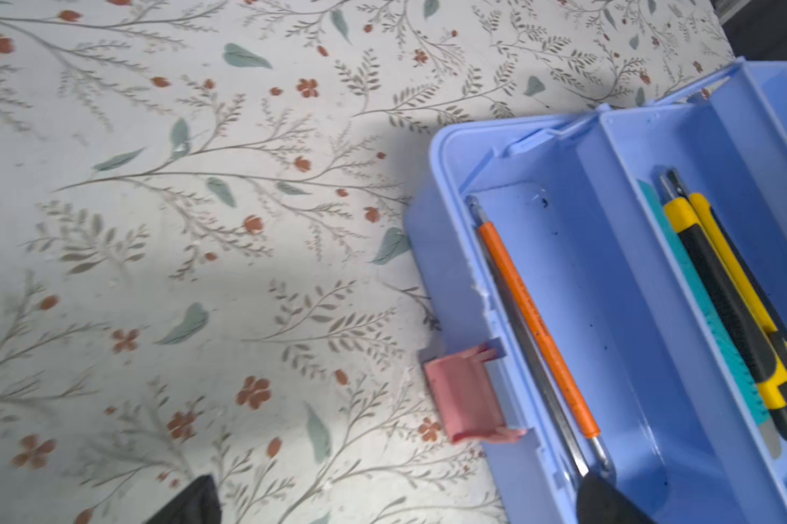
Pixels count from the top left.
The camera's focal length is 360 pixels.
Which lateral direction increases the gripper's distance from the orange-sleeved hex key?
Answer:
Left
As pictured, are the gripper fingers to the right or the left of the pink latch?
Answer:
Left
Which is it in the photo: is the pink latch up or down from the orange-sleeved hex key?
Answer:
Down
